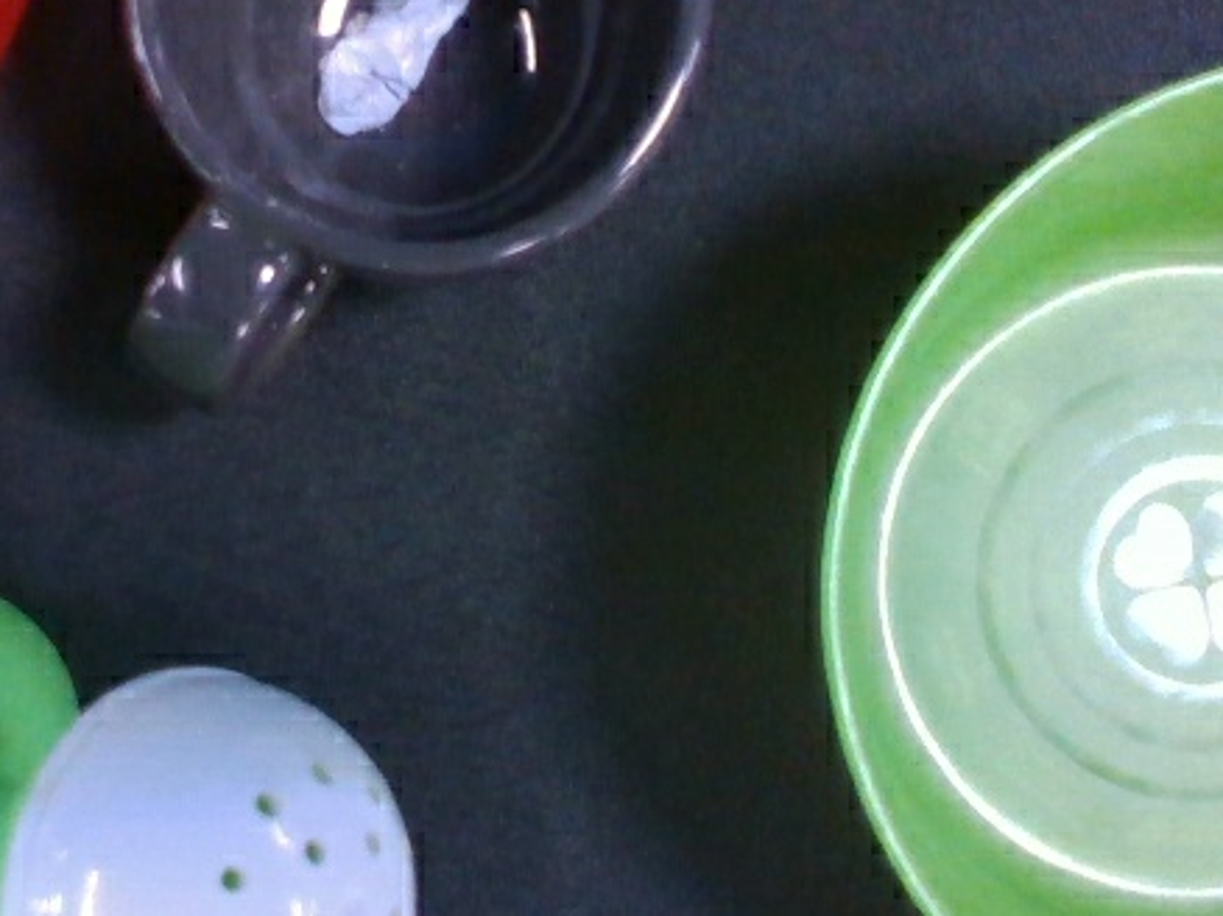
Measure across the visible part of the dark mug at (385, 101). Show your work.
Physical size ≈ 5.7 cm
Endpoints: (154, 101), (682, 101)
Apparent size = 682 - 154 = 528 px
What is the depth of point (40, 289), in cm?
23.2
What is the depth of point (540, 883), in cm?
23.0
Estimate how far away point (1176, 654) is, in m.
0.227
